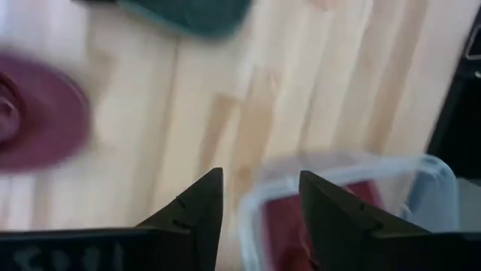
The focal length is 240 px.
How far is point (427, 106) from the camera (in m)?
0.346
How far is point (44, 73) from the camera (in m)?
0.294
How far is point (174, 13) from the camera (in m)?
0.284
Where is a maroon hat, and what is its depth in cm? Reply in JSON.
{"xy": [43, 104], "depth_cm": 31.7}
